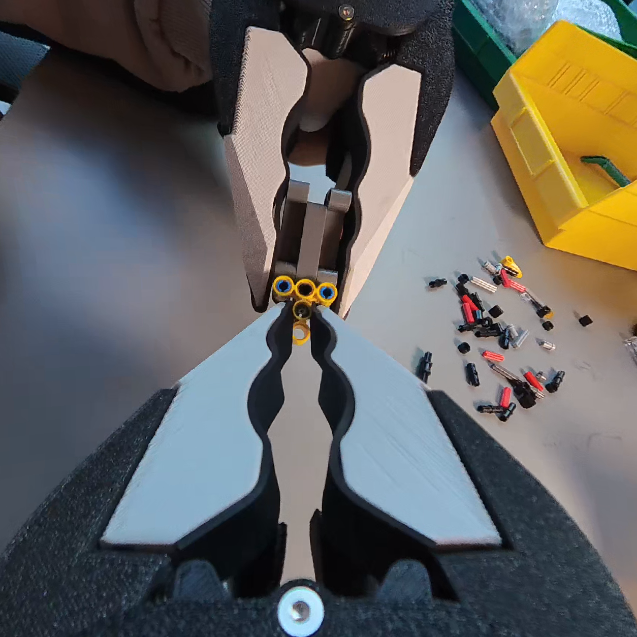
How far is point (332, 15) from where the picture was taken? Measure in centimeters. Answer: 16.1 centimeters
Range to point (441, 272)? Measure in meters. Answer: 0.322 meters
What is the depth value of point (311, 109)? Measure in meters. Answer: 0.202 meters
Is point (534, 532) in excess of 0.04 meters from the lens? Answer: yes
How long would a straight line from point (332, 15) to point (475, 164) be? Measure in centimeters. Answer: 31.7 centimeters
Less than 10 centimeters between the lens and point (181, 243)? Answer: no
